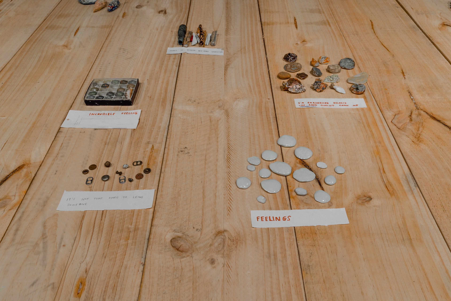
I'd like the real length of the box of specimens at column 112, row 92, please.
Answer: Around 149 millimeters.
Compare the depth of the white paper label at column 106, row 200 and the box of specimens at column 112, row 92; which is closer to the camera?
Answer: The white paper label.
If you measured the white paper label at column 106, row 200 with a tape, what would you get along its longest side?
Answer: Around 209 millimeters.
